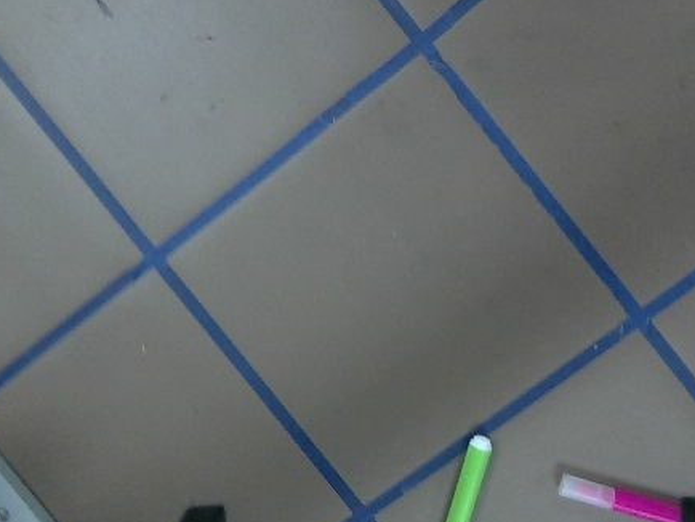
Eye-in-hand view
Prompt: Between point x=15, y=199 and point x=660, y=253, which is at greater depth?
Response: point x=15, y=199

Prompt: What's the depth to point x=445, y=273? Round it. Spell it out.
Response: nineteen inches

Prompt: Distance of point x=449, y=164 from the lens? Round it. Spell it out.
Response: nineteen inches

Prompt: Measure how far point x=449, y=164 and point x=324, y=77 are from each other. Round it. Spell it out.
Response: four inches

